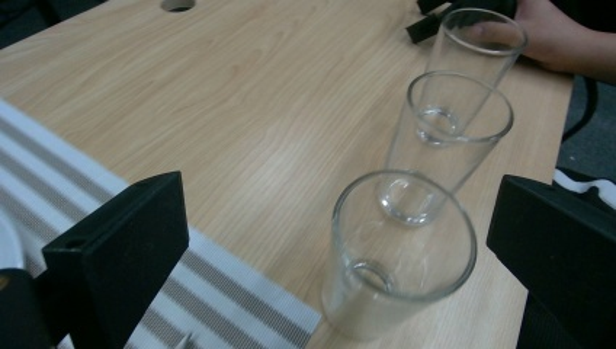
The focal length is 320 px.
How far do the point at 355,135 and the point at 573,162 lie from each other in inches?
45.63

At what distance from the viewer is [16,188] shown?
0.885 feet

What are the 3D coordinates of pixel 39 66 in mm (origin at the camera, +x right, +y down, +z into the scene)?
(-317, -128, 369)

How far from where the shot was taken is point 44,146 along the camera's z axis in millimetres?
298

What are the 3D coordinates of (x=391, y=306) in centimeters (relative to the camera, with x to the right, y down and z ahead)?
(3.6, 5.6, 13.5)

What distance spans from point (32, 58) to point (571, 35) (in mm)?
633

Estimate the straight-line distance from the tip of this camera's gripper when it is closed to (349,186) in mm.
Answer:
37

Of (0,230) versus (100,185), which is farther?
(100,185)

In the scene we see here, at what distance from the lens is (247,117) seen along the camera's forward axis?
12.98 inches

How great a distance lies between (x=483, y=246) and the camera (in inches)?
9.99

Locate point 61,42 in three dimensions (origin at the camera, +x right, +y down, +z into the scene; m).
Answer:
(-0.313, -0.168, 0.397)

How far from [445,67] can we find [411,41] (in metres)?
0.199

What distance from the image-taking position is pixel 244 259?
0.789ft

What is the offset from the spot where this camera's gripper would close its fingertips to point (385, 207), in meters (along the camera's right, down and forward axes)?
(0.034, 0.011, 0.064)

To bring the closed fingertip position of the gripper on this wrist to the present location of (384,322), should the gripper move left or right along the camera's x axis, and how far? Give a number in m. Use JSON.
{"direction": "right", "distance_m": 0.029}

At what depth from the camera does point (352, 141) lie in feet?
1.030

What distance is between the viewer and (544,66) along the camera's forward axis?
0.389 metres

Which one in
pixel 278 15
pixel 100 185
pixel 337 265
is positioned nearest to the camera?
pixel 337 265

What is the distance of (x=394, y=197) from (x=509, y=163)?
7.92 inches

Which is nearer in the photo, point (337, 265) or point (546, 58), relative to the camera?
point (337, 265)

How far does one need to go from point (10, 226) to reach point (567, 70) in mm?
577

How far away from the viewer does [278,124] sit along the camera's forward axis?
32.4cm

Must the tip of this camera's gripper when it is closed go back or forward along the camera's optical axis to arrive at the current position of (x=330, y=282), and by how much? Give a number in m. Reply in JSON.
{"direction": "forward", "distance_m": 0.061}

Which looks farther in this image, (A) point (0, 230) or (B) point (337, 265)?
(A) point (0, 230)

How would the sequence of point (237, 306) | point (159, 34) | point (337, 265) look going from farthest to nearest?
1. point (159, 34)
2. point (237, 306)
3. point (337, 265)

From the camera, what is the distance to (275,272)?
0.235 m

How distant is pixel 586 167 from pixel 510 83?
0.997 m
